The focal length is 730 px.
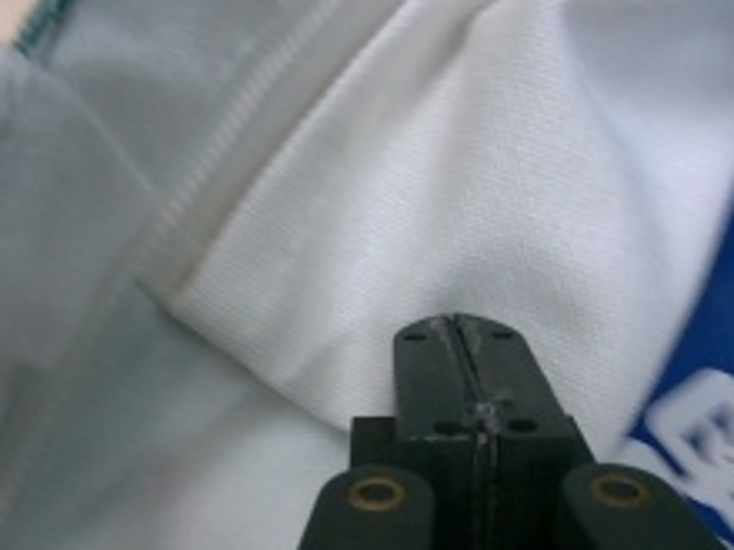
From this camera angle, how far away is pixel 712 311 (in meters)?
0.114

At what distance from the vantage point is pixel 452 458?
7.7cm

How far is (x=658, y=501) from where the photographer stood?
2.62 inches

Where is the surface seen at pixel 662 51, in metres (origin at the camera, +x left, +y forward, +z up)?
(-0.052, 0.128, 0.039)

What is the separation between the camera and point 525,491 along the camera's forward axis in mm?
76

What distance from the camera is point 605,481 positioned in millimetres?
71

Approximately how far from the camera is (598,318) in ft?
0.376

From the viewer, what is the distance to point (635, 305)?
0.117 m

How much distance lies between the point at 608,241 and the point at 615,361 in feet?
0.071

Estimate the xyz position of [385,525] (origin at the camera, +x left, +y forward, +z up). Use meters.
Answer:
(-0.002, 0.065, -0.023)

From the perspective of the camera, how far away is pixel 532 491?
0.249ft

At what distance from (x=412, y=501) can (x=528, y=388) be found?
0.97 inches

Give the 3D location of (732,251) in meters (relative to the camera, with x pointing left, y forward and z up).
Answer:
(-0.060, 0.118, 0.004)

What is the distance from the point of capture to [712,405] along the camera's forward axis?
0.355ft
